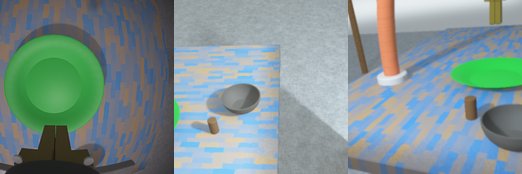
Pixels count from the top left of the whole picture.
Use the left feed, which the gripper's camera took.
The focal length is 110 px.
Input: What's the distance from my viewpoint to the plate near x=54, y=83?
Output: 249mm.
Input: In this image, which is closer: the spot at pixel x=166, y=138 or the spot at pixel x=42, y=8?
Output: The spot at pixel x=42, y=8.
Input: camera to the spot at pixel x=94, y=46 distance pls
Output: 267mm.
